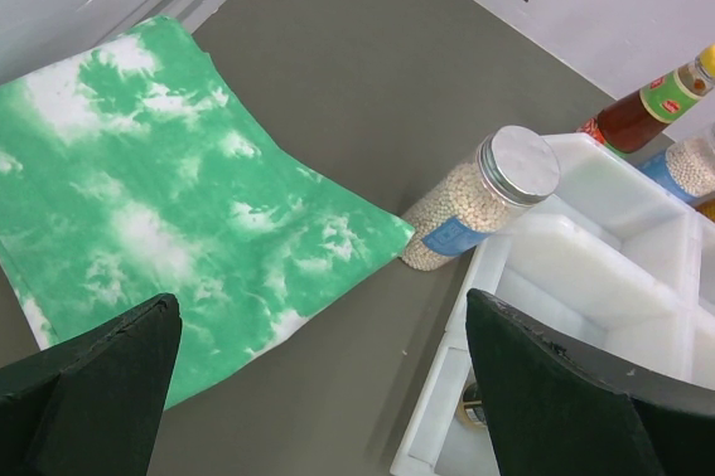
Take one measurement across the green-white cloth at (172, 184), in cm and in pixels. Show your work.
True span ≈ 26.1 cm
Edges: (100, 46), (260, 353)
Span in pixels = sqrt((260 - 100)^2 + (353 - 46)^2) = 346 px
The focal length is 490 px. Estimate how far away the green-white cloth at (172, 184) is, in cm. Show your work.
Distance from the camera = focal length * true span / span in pixels = 490 * 26.1 / 346 = 37.0 cm
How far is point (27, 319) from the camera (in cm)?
30.6
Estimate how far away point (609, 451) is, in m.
0.07
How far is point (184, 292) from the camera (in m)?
0.34
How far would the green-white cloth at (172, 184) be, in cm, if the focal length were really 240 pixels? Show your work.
Distance from the camera = focal length * true span / span in pixels = 240 * 26.1 / 346 = 18.1 cm
